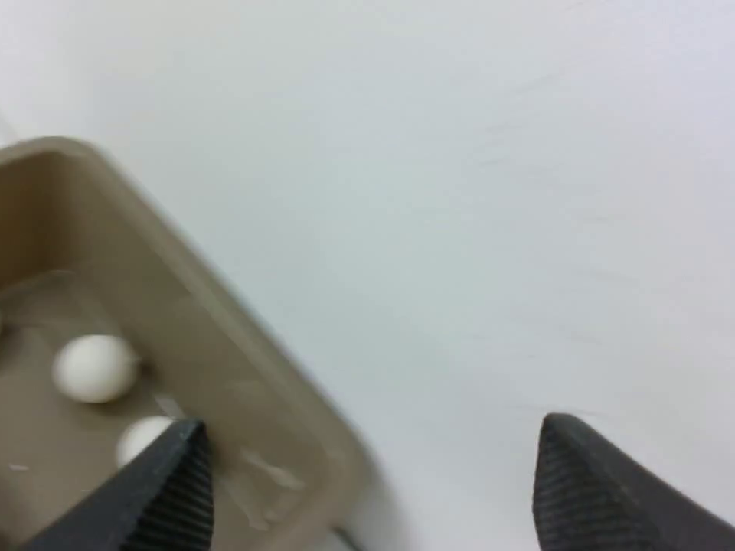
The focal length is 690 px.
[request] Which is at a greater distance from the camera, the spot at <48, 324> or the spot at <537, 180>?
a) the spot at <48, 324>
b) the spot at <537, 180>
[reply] a
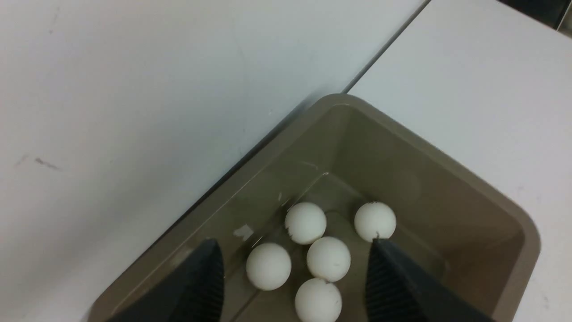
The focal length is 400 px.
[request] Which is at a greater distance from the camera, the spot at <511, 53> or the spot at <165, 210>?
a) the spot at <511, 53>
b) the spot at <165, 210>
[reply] a
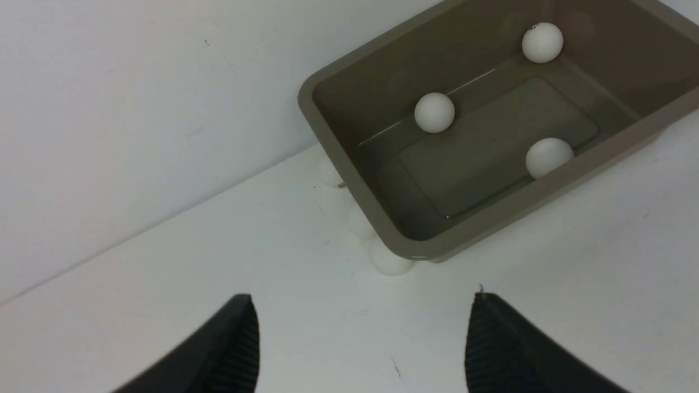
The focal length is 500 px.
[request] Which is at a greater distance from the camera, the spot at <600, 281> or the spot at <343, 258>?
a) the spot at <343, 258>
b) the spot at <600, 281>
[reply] a
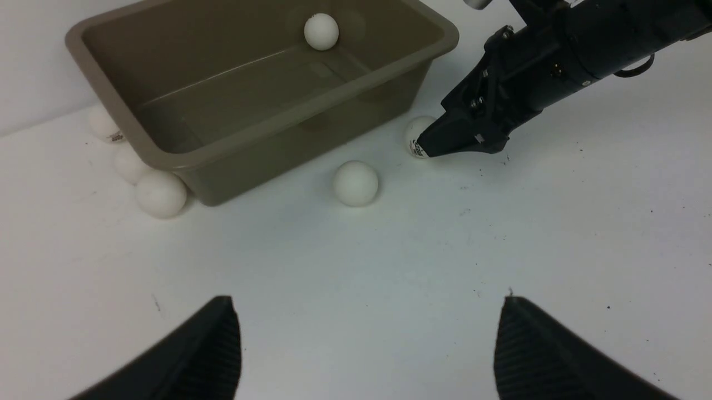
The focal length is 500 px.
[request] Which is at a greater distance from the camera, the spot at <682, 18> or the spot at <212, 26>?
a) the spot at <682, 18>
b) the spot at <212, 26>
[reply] b
